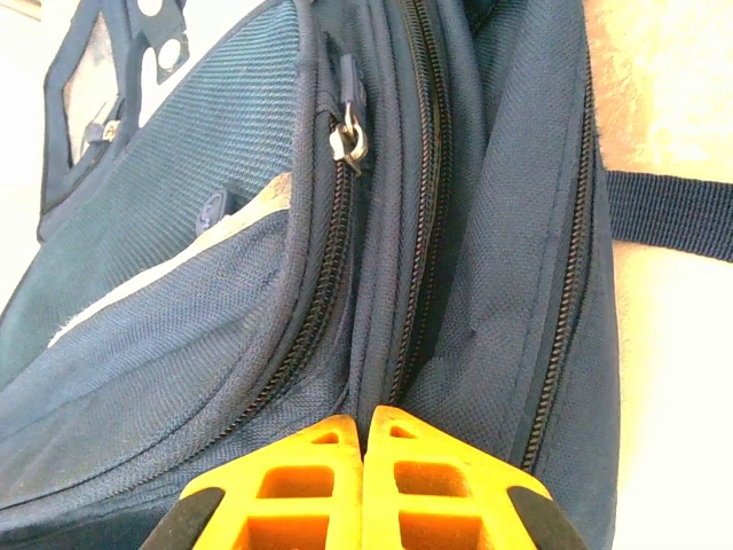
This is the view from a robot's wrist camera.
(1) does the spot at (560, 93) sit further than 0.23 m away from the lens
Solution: No.
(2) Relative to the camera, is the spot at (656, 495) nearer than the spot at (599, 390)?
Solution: No.
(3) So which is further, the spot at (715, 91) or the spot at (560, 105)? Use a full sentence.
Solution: Of the spot at (715, 91) and the spot at (560, 105), the camera is farther from the spot at (715, 91).
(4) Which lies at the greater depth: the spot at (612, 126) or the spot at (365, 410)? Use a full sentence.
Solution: Between the spot at (612, 126) and the spot at (365, 410), the object deeper in the scene is the spot at (612, 126).
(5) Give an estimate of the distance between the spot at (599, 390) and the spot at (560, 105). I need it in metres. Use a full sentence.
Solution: The 3D distance between the spot at (599, 390) and the spot at (560, 105) comes to 0.072 m.
